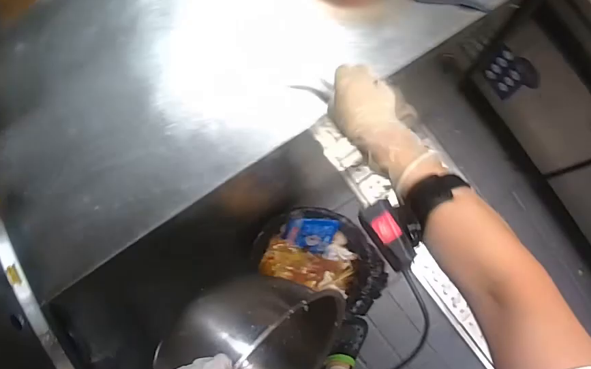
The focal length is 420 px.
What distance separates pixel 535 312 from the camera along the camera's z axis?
267 millimetres

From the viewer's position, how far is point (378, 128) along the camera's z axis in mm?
430

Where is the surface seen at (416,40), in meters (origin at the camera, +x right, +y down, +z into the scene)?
(0.175, -0.210, 0.568)

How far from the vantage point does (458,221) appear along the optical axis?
1.104ft

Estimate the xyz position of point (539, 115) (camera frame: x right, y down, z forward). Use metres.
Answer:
(0.667, -0.173, 1.001)

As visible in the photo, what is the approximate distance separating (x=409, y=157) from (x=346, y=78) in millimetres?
140

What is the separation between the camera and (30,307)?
3.252 ft

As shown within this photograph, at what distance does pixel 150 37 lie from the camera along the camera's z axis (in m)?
0.601

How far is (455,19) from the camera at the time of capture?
561 mm

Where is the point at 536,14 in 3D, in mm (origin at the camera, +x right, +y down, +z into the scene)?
(531, -365, 760)

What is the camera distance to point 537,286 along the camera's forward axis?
0.919 feet

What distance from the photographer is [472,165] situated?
1.273m

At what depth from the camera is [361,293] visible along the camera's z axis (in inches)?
39.68

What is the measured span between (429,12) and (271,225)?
68.7 centimetres
